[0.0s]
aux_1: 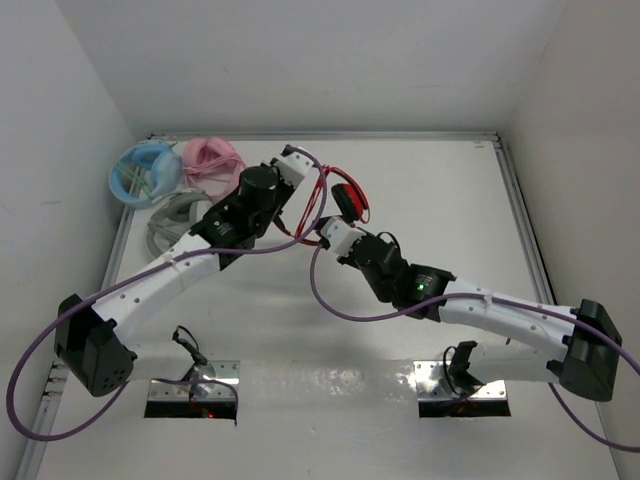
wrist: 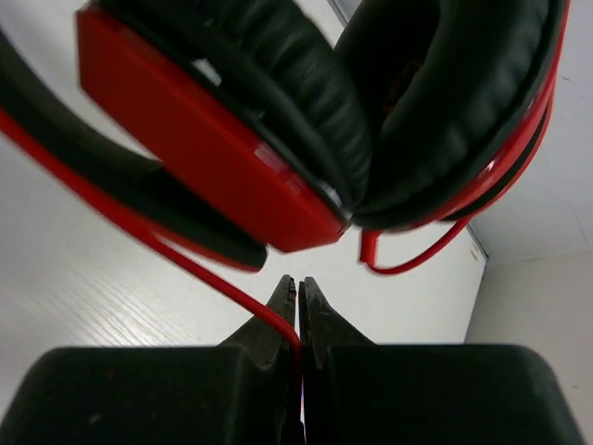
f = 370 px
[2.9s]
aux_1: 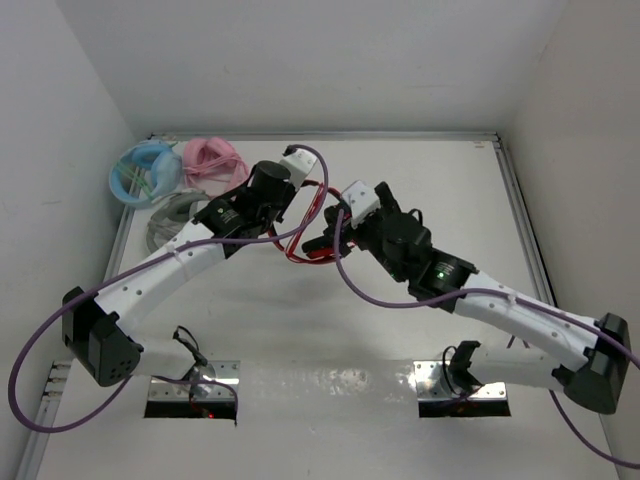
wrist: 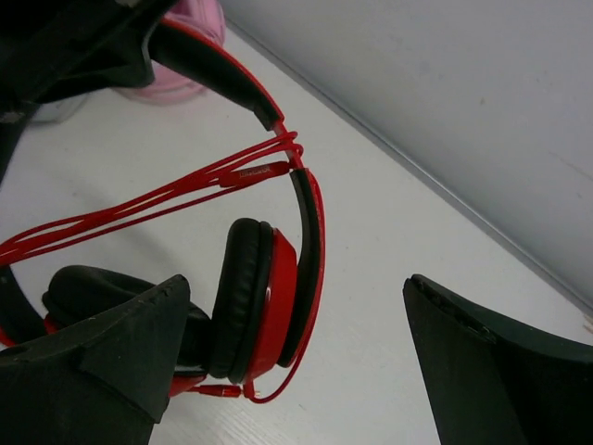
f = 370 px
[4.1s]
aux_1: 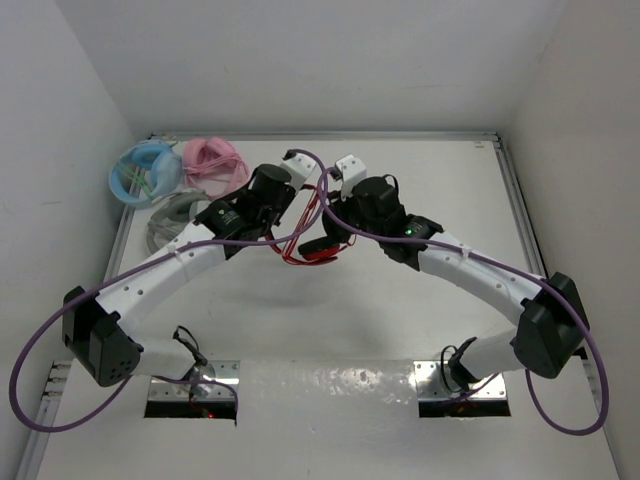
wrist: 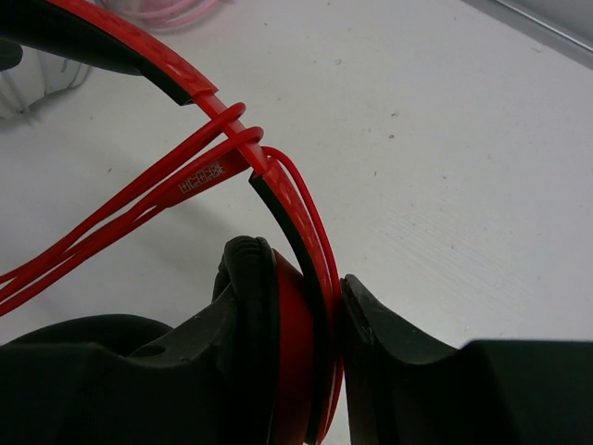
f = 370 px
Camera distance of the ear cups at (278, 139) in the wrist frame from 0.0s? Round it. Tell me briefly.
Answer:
About 3 inches.
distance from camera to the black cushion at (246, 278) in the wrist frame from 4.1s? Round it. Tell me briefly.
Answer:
Depth: 5 inches.
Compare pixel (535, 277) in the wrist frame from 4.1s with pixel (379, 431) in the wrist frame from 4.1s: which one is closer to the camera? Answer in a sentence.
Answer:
That's pixel (379, 431) in the wrist frame from 4.1s.
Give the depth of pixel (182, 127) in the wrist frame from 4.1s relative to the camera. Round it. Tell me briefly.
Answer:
Close to 15 inches.
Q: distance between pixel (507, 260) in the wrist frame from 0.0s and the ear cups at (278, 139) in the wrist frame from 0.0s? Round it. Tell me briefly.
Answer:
approx 33 inches
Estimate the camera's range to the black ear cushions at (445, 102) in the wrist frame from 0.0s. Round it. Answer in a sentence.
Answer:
I'd estimate 4 inches.
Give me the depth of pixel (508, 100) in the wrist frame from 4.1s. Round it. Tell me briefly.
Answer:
Looks like 16 inches.
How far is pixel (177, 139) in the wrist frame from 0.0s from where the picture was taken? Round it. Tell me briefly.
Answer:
Estimated at 3 inches.
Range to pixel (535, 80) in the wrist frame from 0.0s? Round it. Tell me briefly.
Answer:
Roughly 3 inches from the viewpoint.
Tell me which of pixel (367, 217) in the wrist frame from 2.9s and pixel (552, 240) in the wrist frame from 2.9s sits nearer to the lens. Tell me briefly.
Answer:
Going with pixel (367, 217) in the wrist frame from 2.9s.
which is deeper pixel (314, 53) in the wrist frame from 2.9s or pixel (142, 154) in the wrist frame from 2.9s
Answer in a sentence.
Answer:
Pixel (314, 53) in the wrist frame from 2.9s is deeper.
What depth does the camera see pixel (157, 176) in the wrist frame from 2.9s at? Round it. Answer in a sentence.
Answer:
Its depth is about 18 inches.
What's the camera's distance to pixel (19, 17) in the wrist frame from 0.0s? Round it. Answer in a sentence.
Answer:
That's 11 inches.
